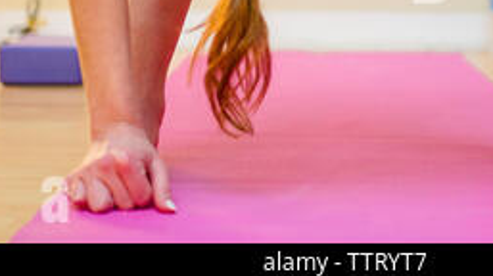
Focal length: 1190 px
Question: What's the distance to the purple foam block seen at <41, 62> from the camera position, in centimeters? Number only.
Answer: 239.5

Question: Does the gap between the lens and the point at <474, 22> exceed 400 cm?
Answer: no

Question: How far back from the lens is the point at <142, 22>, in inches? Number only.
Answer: 64.7

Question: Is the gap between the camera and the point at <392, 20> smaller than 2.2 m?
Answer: no

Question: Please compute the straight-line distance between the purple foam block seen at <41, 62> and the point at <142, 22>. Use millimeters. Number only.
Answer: 830

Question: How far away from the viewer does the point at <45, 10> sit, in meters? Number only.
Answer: 3.107

